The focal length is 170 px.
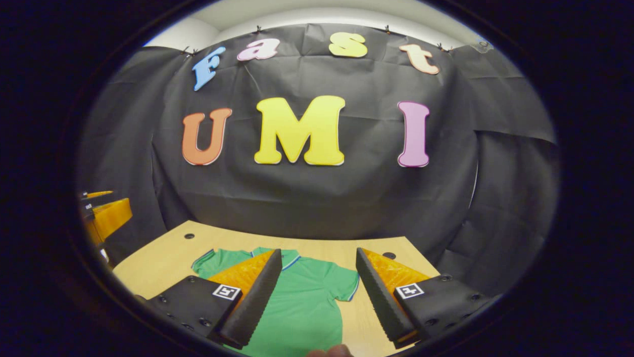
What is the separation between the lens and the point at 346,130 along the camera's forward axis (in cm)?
57.9

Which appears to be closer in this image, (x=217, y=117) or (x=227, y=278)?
(x=227, y=278)

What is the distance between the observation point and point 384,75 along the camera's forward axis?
55.1 centimetres

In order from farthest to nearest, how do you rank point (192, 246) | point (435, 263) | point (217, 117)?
point (435, 263) > point (217, 117) > point (192, 246)

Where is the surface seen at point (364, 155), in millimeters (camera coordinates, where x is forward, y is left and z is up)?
(584, -178, 96)

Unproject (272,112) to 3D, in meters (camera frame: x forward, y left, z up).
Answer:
(0.582, 0.179, 0.299)

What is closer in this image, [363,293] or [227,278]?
[227,278]

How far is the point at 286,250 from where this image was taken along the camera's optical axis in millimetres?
543

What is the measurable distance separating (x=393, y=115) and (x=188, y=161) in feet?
3.071

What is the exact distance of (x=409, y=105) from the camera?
1.780ft

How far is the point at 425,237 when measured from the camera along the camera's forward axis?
62.5 cm

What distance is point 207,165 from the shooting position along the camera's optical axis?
60.2 cm

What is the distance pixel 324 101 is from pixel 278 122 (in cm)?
20.2

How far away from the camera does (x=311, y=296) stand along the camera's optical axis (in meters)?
0.321

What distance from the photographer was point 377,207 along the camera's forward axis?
2.023 feet

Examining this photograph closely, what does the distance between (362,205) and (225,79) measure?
91.9 centimetres

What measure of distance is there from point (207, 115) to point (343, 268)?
898 millimetres
